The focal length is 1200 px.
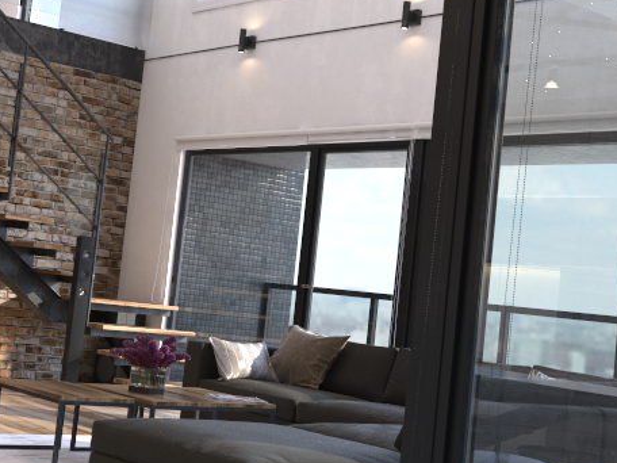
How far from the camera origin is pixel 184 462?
4.28 metres

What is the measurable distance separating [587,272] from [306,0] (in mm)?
6523

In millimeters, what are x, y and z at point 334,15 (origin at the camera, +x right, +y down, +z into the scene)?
(189, -1571, 8764)

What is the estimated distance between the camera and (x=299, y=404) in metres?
6.79

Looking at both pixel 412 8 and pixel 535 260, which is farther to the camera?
pixel 412 8

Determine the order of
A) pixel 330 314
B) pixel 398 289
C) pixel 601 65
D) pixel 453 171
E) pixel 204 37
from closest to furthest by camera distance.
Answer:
pixel 601 65 → pixel 453 171 → pixel 398 289 → pixel 330 314 → pixel 204 37

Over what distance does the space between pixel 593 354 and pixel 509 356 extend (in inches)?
8.9

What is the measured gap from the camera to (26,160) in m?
8.67

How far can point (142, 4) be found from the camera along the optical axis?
410 inches

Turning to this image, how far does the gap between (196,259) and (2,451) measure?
13.4 ft

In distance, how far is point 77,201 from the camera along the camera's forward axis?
29.5 feet

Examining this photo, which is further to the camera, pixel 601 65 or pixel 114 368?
pixel 114 368

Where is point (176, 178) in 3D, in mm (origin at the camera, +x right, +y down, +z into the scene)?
(-1101, -447, 9968)

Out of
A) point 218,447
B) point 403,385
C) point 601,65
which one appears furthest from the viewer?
point 403,385

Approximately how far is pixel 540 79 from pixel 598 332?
2.04 ft

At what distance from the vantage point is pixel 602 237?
9.08 feet

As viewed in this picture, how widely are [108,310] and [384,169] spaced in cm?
256

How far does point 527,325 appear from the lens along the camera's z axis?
289 cm

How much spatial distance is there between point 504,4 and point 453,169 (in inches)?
16.8

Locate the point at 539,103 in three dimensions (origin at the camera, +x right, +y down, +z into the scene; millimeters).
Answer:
(545, -306, 2934)

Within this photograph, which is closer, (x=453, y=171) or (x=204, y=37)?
(x=453, y=171)

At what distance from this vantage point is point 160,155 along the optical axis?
10.2 meters

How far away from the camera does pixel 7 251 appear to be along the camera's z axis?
9.14m
